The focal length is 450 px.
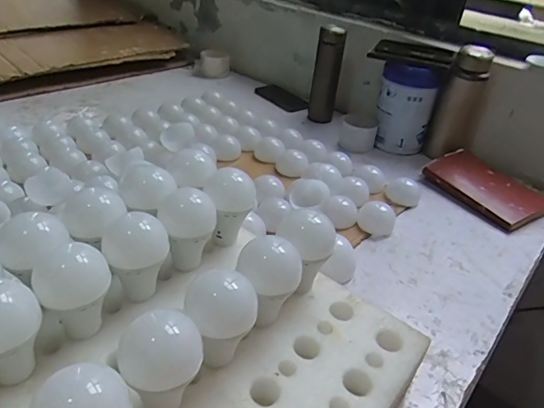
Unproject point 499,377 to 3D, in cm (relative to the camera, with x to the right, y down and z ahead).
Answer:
(59.5, 45.1, 118.2)

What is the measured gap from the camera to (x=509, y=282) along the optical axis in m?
0.703

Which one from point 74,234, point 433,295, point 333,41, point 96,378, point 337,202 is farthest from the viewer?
point 333,41

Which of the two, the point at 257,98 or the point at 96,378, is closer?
the point at 96,378

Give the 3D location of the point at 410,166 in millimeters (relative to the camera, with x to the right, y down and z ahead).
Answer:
(308, -83, 1008)

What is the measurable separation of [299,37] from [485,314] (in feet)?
2.826

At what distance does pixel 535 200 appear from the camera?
887 mm

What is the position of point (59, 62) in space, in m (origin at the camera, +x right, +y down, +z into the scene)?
(-0.546, -0.362, 1.162)

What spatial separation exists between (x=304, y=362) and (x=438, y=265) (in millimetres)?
360

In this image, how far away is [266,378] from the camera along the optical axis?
17.26 inches

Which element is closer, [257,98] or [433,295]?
[433,295]

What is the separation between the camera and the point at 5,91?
106.4 centimetres

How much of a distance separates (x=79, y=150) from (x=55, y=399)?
64.1cm

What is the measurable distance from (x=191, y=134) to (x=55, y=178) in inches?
10.35

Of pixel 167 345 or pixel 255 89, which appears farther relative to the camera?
pixel 255 89

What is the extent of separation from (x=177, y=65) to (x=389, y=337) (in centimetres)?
114.4

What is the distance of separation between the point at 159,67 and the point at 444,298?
1.071m

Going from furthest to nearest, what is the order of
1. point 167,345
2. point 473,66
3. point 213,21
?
point 213,21
point 473,66
point 167,345

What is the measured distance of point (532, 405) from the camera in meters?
1.163

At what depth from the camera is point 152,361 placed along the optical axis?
0.352 meters

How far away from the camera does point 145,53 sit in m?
1.315

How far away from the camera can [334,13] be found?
45.92 inches

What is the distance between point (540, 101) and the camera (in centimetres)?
96.9
